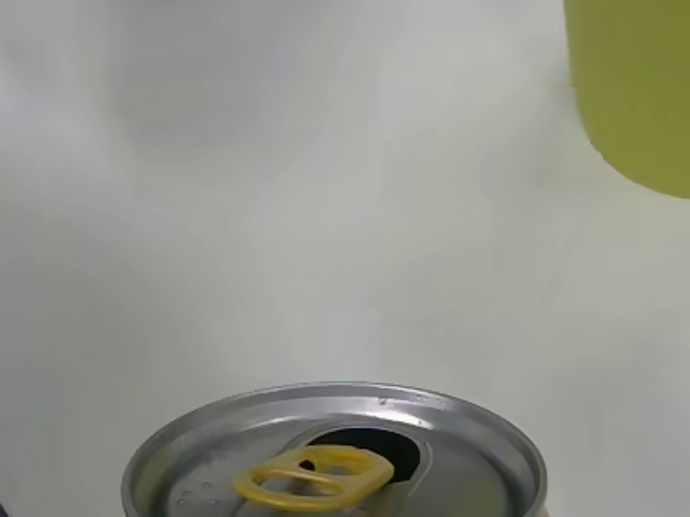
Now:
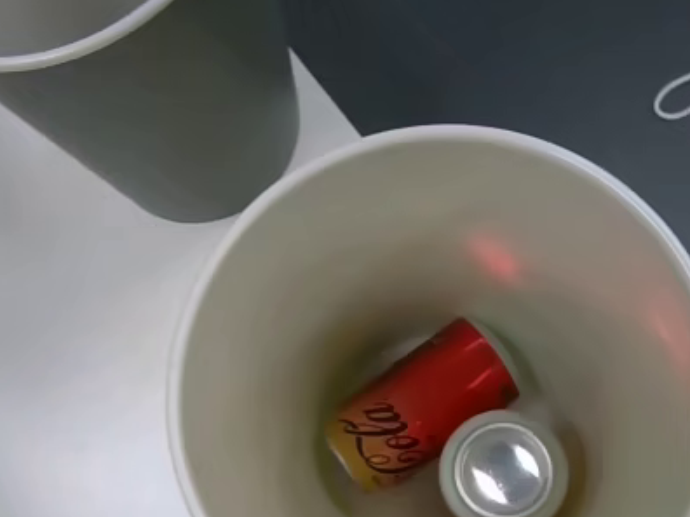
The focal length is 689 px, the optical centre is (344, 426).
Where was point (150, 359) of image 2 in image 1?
[347, 96]
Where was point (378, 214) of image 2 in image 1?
out of view
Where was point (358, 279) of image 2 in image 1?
out of view
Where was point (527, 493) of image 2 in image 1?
out of view
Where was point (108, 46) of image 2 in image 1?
out of view
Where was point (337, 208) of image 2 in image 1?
out of view
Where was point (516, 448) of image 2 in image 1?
out of view
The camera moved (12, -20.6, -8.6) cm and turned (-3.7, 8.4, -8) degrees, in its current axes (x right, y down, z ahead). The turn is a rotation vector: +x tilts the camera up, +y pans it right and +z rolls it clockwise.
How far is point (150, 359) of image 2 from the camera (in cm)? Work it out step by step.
Match in image 1: (347, 96)
Lens distortion: small
Corrected for the turn = (347, 96) rotated by (3.7, -8.4, 8) degrees = (295, 34)
Shift in y = 34 - 359 = -325 px
Pixels from centre = 34 - 426 = -392 px
Depth = (focal length * move down - pixels from centre * move ahead) / shift = (689 * (-20.6) - (-392) * (-8.6)) / (-325) = (-14193.4 - 3371.2) / (-325) = -17564.6 / (-325) = 54.0 cm
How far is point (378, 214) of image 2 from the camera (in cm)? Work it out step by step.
Match in image 1: out of view, so can't triangulate
Estimated depth ~ 30.8 cm
